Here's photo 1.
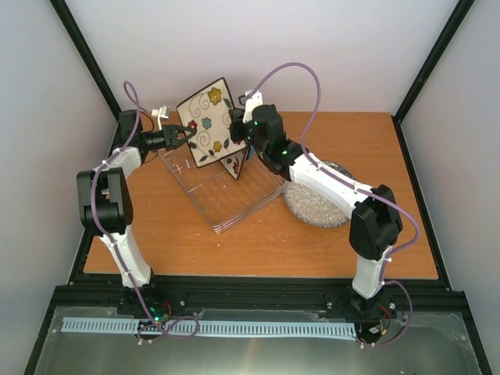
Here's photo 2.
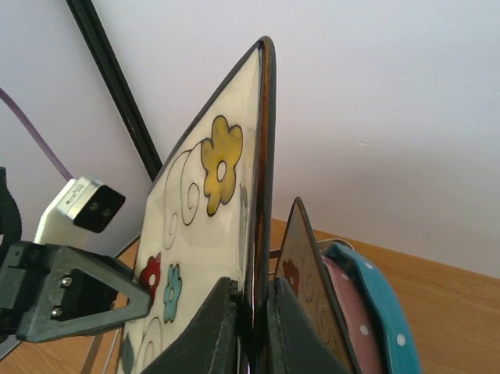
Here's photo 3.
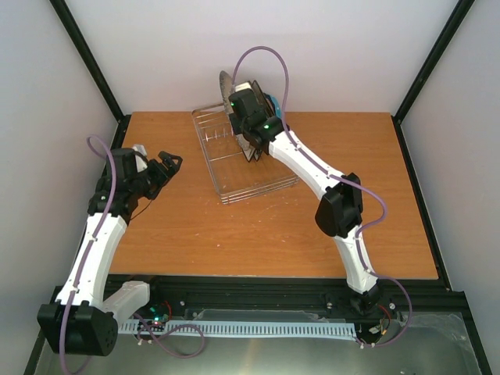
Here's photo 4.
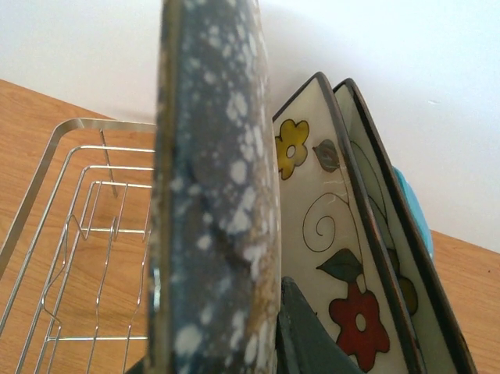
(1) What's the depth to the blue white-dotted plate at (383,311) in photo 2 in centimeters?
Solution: Looks like 21 cm.
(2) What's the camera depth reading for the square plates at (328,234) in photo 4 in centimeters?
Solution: Roughly 19 cm from the viewpoint.
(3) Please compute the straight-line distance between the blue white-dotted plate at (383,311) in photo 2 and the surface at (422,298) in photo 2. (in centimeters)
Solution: Around 26 cm, point to point.
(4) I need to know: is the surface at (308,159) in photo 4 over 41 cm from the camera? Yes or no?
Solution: No
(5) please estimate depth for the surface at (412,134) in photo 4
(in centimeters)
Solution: 33 cm, roughly.
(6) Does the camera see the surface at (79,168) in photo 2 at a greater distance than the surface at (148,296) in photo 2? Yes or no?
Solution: Yes
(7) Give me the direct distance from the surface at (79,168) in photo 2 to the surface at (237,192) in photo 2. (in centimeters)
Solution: Close to 56 cm.
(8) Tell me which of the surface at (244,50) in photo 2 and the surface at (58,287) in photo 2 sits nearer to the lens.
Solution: The surface at (58,287) in photo 2 is nearer the lens.
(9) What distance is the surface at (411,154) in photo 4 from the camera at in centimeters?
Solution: Approximately 35 cm.
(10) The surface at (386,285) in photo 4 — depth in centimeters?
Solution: Approximately 14 cm.
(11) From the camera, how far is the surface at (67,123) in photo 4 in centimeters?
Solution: About 30 cm from the camera.
